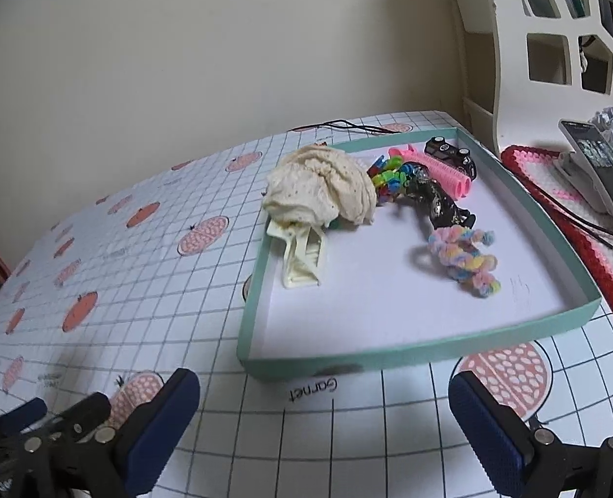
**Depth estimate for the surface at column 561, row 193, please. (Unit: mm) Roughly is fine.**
Roughly 251 mm

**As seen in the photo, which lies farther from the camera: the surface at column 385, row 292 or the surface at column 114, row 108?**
The surface at column 114, row 108

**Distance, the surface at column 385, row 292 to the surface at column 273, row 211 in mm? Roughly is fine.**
Roughly 98 mm

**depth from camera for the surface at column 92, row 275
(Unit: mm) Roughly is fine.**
Roughly 365 mm

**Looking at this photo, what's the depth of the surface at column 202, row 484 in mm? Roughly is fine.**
Roughly 127 mm

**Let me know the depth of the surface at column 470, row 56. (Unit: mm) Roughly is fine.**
Roughly 457 mm

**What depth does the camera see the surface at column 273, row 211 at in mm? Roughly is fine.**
Roughly 215 mm

